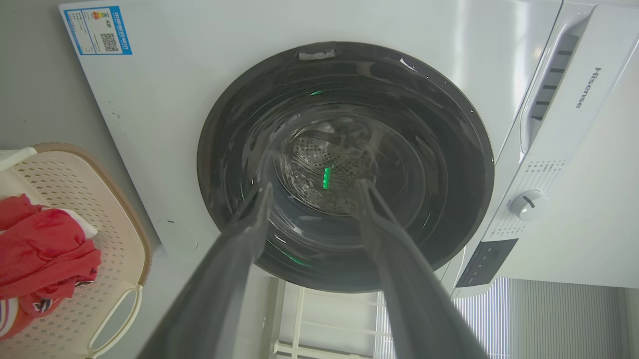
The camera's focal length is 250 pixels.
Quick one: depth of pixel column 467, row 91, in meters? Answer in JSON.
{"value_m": 0.335}
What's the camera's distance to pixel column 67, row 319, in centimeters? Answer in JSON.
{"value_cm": 36.9}
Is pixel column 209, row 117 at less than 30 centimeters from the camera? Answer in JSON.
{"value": false}
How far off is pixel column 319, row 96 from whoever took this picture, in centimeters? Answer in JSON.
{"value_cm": 35.6}
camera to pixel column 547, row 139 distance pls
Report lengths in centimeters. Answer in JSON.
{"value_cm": 36.5}
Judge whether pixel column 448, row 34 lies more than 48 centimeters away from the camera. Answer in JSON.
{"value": false}
